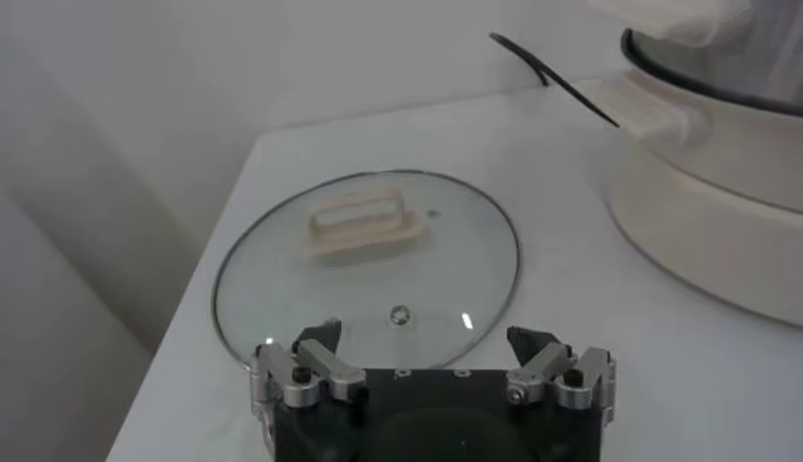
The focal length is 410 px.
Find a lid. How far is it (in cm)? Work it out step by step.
Pixel: (383, 252)
Edges: (222, 265), (518, 272)
Size in the image = sqrt((518 - 222)**2 + (272 - 265)**2) = 296 px
Actual size ~ 27.7 cm
Depth = focal length * actual size / size in the image = 410 * 27.7 / 296 = 38.4 cm
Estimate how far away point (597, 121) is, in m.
0.524
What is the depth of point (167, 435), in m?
0.281
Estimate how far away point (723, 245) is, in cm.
27.0
